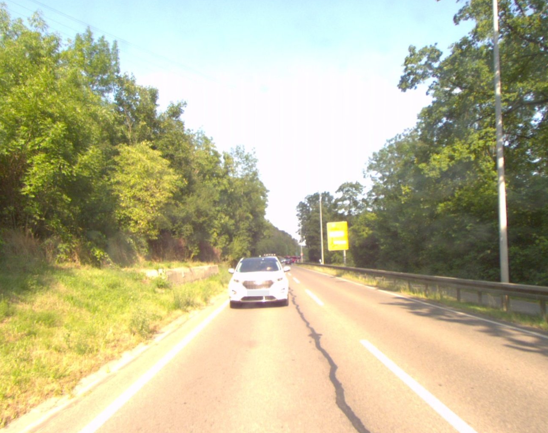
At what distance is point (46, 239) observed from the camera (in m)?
14.1

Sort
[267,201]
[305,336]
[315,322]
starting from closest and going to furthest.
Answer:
[305,336] < [315,322] < [267,201]

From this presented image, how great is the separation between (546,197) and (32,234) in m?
19.2

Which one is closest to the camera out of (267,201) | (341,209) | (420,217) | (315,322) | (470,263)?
(315,322)

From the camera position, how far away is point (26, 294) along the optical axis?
871cm

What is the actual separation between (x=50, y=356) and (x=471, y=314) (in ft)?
32.7

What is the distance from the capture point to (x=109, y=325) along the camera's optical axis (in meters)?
8.81

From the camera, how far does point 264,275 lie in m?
12.6

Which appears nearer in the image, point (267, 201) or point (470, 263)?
point (470, 263)

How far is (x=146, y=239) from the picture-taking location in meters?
21.4

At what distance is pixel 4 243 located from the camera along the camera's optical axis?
11445 mm

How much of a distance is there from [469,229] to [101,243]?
1688 centimetres

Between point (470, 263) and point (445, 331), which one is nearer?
point (445, 331)

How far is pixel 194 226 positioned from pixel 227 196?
11.4m

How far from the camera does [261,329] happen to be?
8893 millimetres

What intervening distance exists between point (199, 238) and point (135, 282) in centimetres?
1500

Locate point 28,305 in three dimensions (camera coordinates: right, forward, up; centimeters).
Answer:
(-540, 834, -196)

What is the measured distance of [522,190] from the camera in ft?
50.9

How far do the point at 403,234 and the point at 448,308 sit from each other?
1521 cm

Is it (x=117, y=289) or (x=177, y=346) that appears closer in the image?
(x=177, y=346)

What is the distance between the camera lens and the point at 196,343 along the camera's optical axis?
7.70 m

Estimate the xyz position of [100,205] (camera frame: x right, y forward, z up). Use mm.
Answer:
(-7626, 17184, 445)

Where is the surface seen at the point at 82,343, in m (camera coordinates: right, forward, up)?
(-3.18, 6.22, -2.10)
